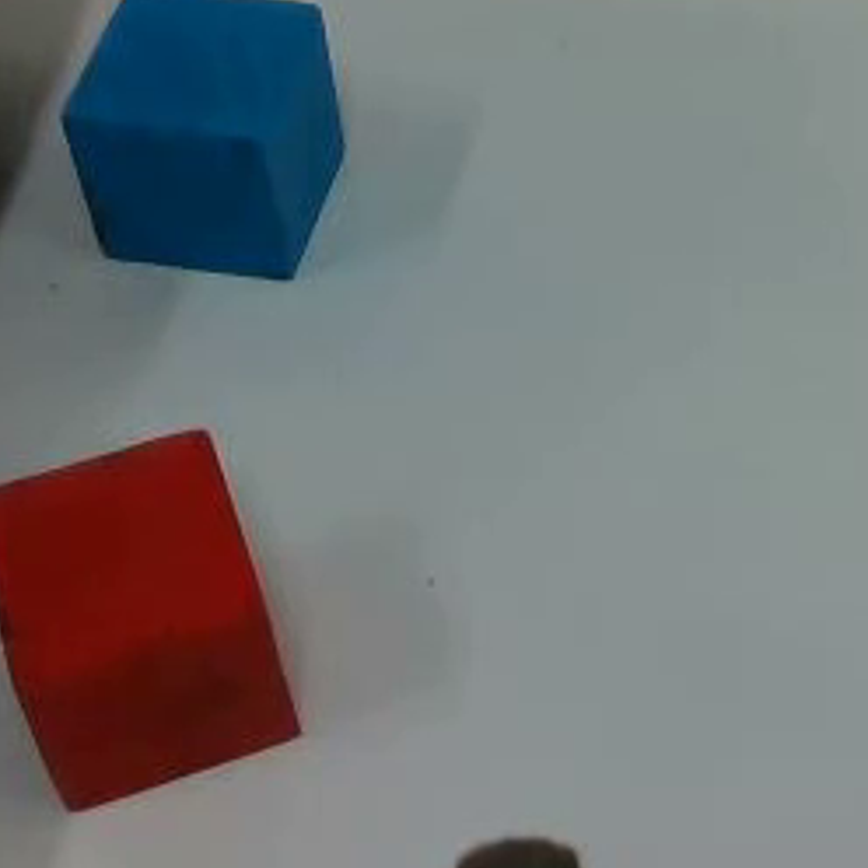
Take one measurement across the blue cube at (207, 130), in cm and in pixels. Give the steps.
Real size ≈ 7.2 cm
Edge pixels: (64, 113), (342, 146)
Size in the image = √((342 - 64)² + (146 - 113)²) = 280 px
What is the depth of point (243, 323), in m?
0.52
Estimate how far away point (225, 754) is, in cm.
43.3
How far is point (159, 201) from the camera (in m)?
0.51
